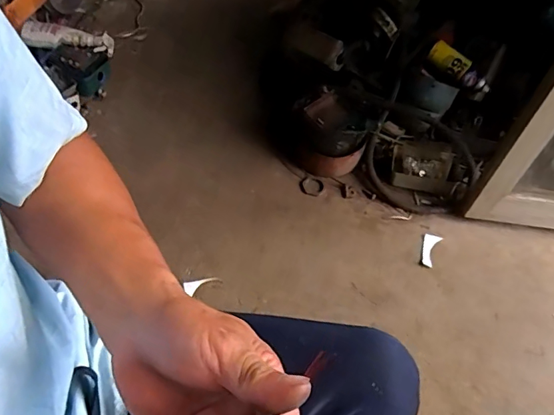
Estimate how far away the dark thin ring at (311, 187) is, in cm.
120.8
